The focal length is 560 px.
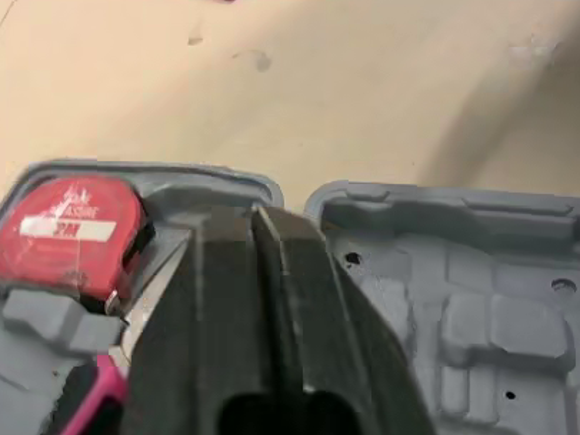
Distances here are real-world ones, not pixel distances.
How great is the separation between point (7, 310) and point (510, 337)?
17.7 cm

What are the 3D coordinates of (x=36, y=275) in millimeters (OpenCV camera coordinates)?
(-96, 22, 202)

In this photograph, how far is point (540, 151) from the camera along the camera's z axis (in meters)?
0.24

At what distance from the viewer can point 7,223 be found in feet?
0.72

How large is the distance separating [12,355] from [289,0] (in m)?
0.28

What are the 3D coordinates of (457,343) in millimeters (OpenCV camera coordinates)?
(51, 39, 174)

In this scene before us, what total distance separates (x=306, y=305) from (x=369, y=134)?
211mm

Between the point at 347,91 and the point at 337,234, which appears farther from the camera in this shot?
the point at 347,91

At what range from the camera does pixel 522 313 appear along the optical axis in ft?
0.58

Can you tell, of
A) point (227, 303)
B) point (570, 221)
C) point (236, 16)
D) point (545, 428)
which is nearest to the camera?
point (227, 303)

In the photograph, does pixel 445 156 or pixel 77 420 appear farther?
pixel 445 156

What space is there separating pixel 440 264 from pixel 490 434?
6.0cm

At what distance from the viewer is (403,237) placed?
212 millimetres

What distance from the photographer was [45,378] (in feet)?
0.62

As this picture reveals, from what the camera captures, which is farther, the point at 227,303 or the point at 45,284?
the point at 45,284

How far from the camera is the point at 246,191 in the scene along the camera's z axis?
8.96 inches

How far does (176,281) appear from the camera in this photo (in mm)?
70

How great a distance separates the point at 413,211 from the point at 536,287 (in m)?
0.05

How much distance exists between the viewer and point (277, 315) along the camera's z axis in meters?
0.07

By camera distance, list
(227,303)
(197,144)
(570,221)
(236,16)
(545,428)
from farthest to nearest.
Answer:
(236,16)
(197,144)
(570,221)
(545,428)
(227,303)

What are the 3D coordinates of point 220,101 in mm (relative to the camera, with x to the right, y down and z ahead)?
(-38, -62, 305)

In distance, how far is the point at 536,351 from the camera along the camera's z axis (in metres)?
0.17
